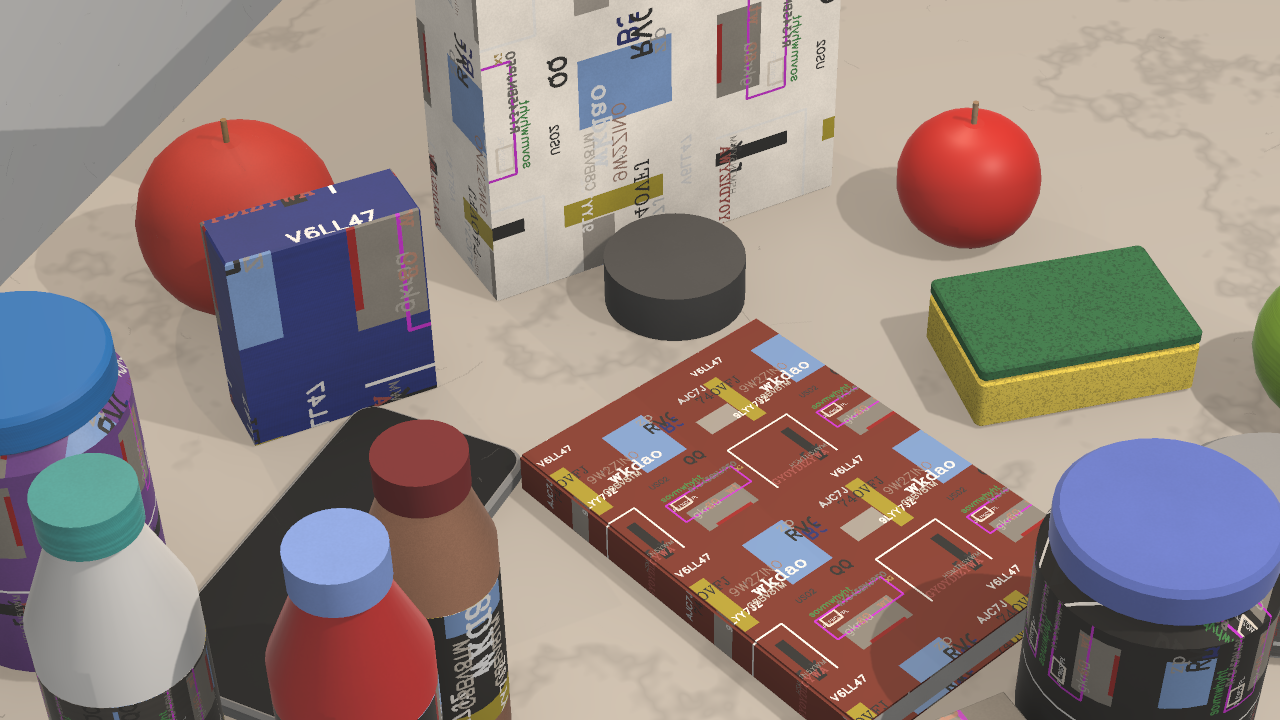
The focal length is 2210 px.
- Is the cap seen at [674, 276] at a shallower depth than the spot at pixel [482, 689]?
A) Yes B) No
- B
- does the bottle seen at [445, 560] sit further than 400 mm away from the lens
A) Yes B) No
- A
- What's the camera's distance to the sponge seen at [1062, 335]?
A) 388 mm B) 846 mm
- B
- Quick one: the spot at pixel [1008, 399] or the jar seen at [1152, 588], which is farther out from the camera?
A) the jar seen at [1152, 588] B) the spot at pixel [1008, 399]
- B
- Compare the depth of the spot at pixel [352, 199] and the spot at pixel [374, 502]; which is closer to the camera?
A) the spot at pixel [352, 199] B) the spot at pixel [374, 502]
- B
